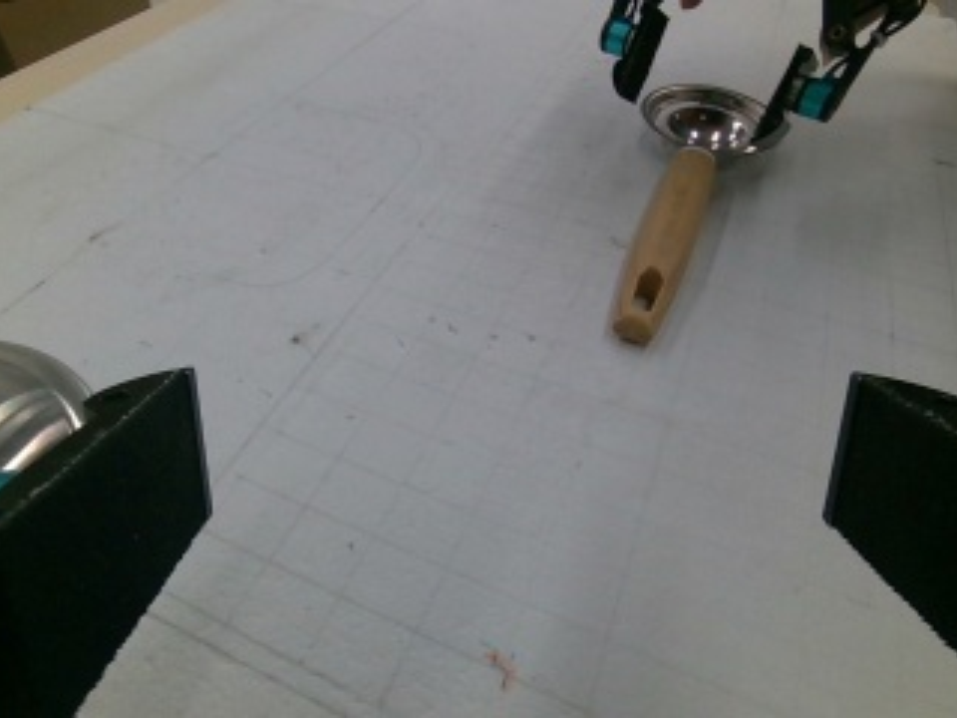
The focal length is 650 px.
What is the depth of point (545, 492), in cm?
20.3
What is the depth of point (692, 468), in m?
0.210
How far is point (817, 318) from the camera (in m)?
0.260
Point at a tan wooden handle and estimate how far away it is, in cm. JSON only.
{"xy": [668, 228], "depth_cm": 26.8}
